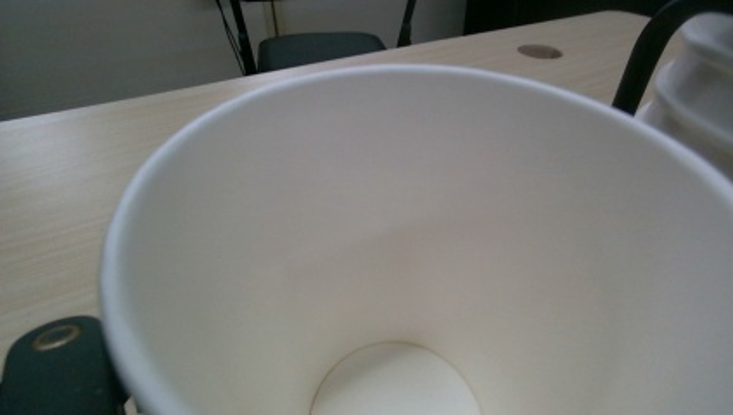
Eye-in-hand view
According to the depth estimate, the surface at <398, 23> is 1611mm from the camera.
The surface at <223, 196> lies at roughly 81mm from the camera.
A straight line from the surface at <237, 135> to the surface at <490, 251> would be 73mm long.
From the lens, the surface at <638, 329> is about 74mm away.
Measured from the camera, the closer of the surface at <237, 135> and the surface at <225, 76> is the surface at <237, 135>.
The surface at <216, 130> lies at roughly 80mm from the camera.
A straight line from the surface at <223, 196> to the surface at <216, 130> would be 14mm long.
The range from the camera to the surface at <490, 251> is 106mm.
